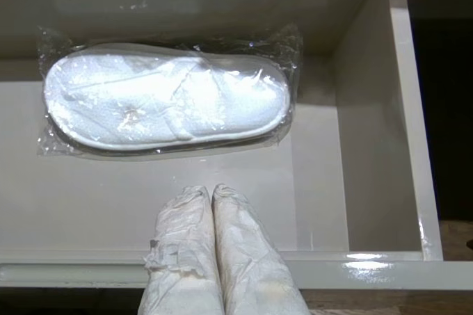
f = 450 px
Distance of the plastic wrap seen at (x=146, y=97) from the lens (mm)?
Estimated at 501 mm.
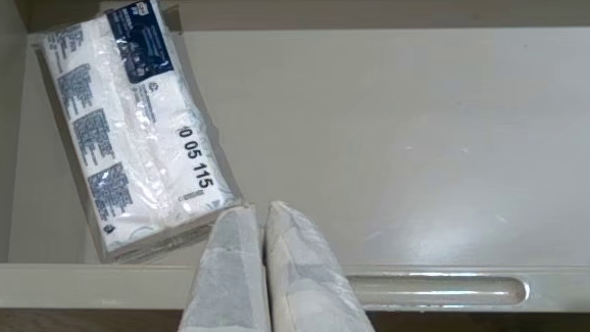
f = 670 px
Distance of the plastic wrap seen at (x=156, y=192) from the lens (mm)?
Estimated at 487 mm.
